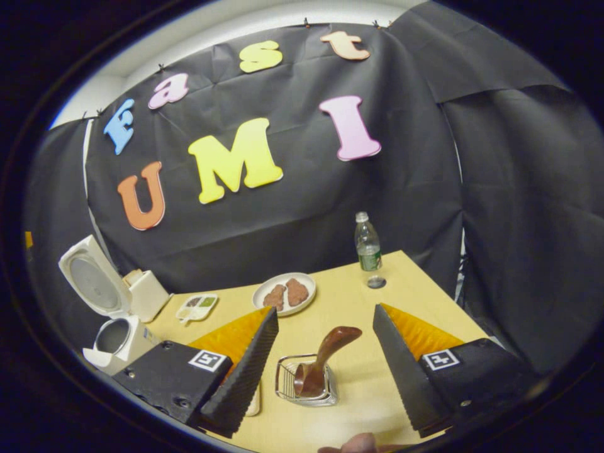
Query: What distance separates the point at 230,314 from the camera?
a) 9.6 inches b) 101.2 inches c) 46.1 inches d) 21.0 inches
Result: d)
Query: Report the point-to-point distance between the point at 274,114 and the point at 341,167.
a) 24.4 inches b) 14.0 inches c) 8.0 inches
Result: b)
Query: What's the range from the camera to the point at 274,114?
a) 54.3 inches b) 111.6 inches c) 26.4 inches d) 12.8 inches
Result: c)
